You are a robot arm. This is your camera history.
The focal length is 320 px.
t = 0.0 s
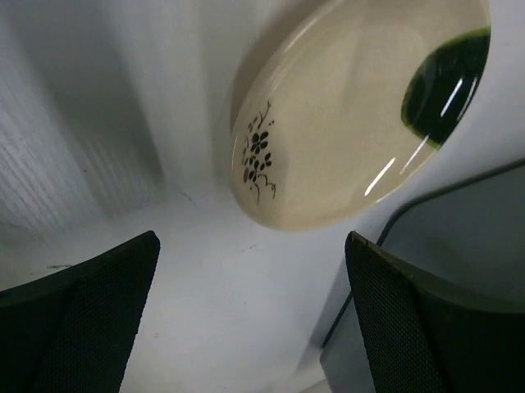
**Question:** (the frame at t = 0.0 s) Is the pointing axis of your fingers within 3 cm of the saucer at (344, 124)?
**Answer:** no

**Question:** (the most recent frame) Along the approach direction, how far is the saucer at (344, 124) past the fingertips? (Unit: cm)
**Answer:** 6.5

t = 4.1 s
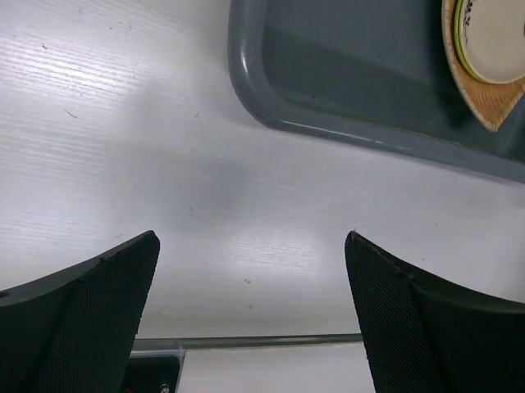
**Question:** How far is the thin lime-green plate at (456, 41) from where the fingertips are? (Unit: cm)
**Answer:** 37.2

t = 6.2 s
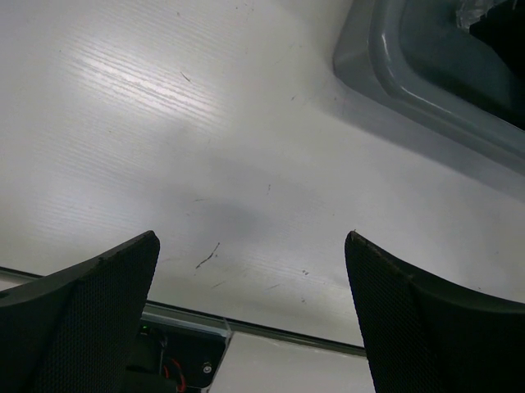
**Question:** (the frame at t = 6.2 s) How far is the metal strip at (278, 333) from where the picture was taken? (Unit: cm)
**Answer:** 41.6

